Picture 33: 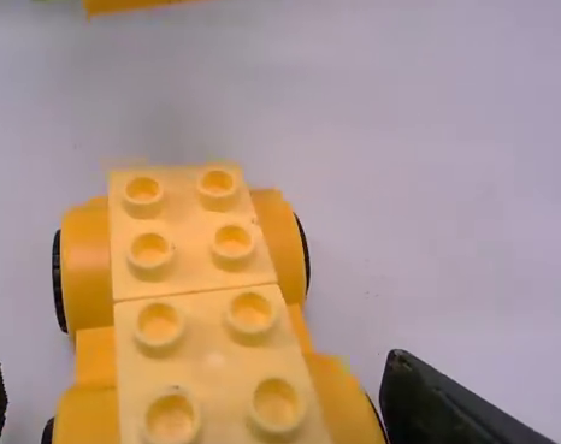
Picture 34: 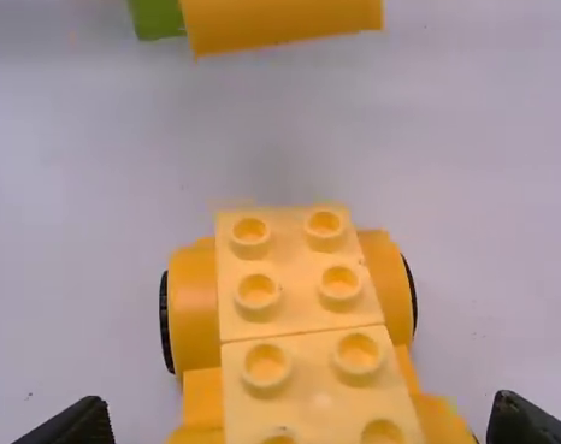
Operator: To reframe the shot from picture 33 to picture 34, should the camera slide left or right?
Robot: left
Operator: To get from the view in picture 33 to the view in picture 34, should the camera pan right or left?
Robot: left
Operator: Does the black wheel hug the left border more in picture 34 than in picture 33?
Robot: no
